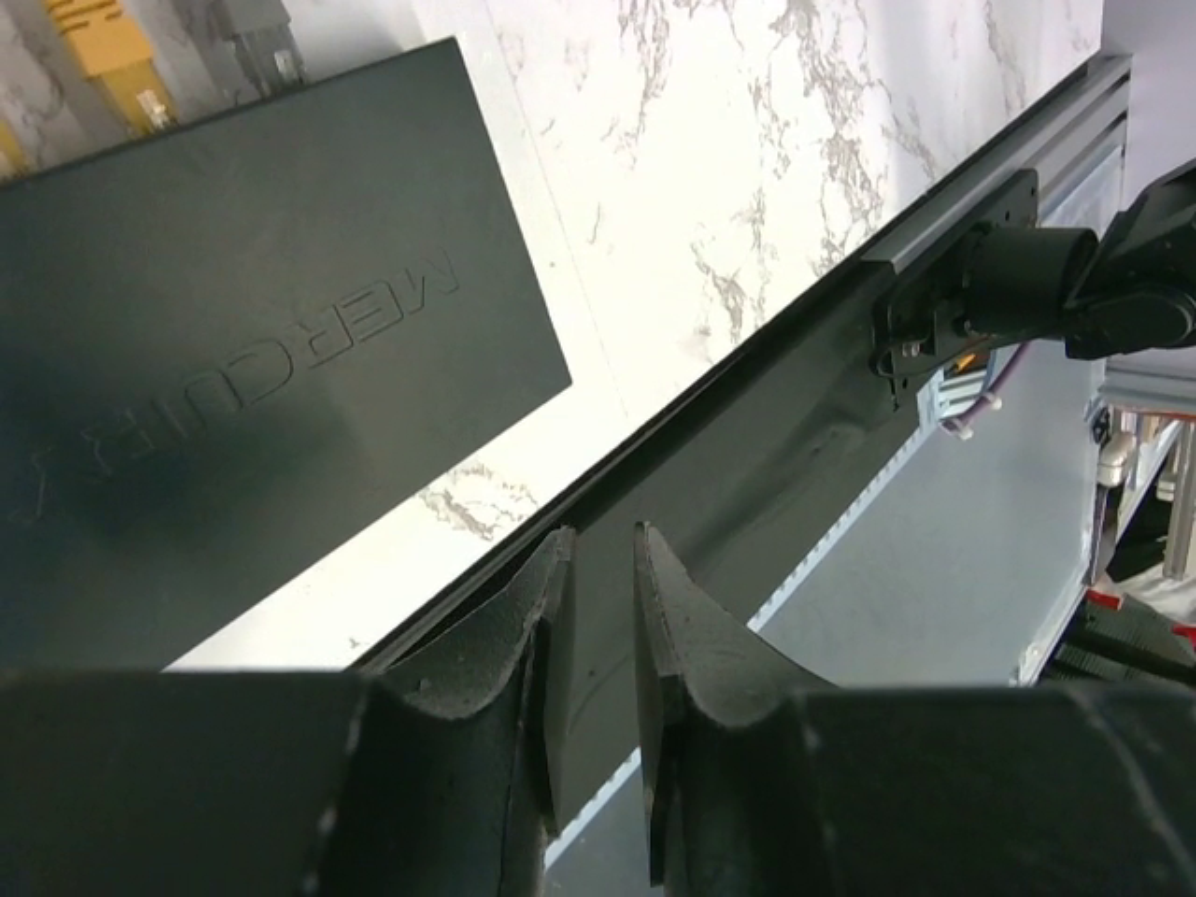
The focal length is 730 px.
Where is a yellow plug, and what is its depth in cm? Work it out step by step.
Pixel: (109, 47)
Edge pixels: (85, 76), (146, 40)
Apparent size = sqrt((146 - 85)**2 + (76 - 40)**2) = 71 px
Real size ~ 1.4 cm
Depth = focal length * real size / apparent size = 730 * 1.4 / 71 = 14.4 cm
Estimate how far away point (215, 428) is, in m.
0.160
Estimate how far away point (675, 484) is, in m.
0.307
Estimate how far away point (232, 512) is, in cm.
16.6
